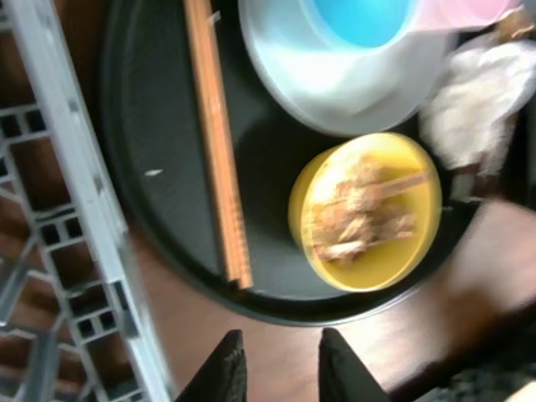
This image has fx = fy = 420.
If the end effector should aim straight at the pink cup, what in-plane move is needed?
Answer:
121 mm to the right, 74 mm up.
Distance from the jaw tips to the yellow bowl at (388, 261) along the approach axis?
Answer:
220 mm.
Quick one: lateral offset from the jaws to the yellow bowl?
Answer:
86 mm to the right.
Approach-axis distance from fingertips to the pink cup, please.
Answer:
234 mm.
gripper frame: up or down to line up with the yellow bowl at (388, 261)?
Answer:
Down.
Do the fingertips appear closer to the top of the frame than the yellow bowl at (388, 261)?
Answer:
No.
